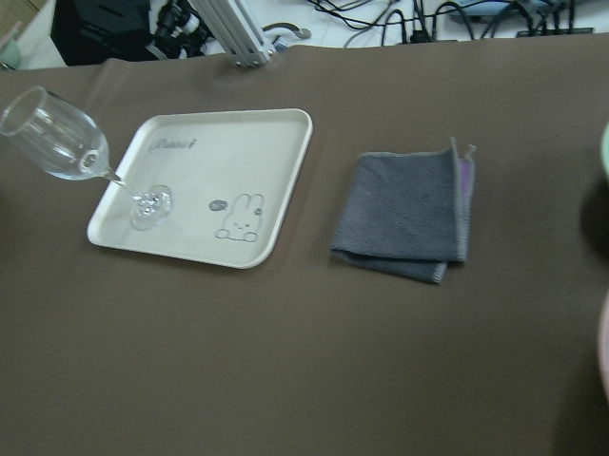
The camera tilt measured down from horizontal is 53°.
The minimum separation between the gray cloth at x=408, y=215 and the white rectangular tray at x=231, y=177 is 7.5 cm.
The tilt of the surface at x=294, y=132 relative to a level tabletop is 3°.
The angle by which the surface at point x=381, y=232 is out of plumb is 85°.
